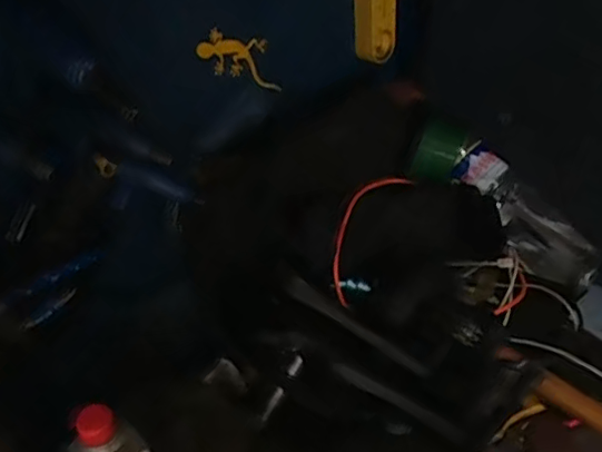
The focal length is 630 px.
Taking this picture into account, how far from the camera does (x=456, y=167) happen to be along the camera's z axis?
791mm

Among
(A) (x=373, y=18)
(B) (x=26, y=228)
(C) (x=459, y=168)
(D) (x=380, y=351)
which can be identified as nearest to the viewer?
(B) (x=26, y=228)

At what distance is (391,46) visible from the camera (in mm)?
753

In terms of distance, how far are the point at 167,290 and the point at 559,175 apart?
0.487 m

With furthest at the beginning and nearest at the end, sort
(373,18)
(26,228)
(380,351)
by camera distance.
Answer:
1. (373,18)
2. (380,351)
3. (26,228)

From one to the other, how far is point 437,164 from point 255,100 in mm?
271

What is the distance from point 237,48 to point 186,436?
1.314 ft

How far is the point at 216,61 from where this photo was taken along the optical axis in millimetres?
600

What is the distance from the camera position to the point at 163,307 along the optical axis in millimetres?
679

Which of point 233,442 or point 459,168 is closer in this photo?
point 233,442

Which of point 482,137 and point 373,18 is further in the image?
point 482,137

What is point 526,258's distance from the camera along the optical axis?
775 millimetres

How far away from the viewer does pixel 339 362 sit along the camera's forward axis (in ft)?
1.980

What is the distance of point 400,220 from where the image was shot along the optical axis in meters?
0.775

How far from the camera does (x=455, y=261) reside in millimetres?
776

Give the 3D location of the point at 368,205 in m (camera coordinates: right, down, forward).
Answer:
(0.081, -0.025, 0.757)

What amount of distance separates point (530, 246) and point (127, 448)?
0.520m

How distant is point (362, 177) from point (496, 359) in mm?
290

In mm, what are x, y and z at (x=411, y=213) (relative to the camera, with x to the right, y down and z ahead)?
(137, -16, 787)

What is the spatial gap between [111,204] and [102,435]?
0.620 feet

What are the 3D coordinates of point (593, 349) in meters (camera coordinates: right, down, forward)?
(0.340, 0.143, 0.734)

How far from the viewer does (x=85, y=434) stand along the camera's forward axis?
1.682 ft

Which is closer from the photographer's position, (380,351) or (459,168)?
(380,351)
